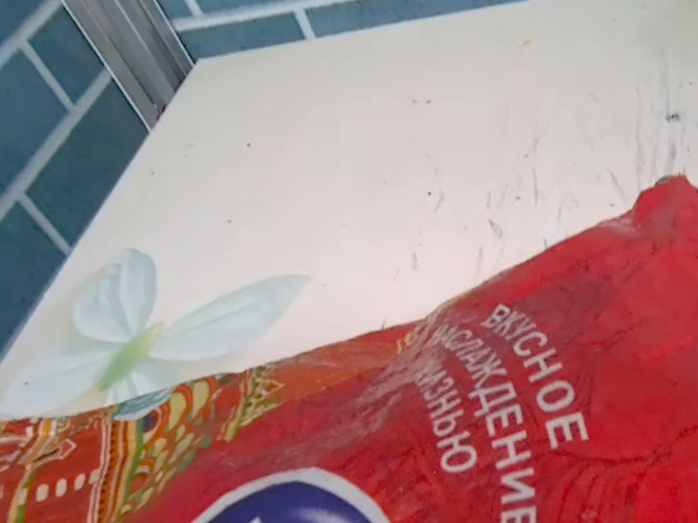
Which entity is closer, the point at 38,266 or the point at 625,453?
the point at 625,453

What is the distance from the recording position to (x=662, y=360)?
0.114 meters

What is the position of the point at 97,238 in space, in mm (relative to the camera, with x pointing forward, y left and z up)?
(371, 102, 6)

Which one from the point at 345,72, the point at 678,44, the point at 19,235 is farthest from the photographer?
the point at 19,235

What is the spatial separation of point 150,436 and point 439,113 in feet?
0.642

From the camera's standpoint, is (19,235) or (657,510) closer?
(657,510)

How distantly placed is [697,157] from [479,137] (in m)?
0.098

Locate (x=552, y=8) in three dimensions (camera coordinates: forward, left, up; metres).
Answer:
(0.375, -0.107, 0.123)

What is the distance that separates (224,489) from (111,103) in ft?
1.259

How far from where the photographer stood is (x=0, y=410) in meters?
0.308

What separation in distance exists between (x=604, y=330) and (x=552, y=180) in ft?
0.524

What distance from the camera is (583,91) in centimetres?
31.0

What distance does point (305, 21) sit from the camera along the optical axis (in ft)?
1.577

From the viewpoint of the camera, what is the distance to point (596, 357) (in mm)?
121

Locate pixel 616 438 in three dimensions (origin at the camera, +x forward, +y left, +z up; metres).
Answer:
(0.105, -0.042, -0.026)

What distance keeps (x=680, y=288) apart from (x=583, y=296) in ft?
0.064

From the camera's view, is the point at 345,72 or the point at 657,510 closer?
the point at 657,510

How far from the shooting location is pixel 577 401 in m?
0.114

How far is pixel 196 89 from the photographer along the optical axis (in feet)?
1.478

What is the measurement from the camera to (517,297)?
150 millimetres

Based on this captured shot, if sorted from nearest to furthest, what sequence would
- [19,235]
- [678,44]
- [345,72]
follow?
1. [678,44]
2. [345,72]
3. [19,235]

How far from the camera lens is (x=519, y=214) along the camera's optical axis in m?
0.268

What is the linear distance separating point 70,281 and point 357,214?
126mm
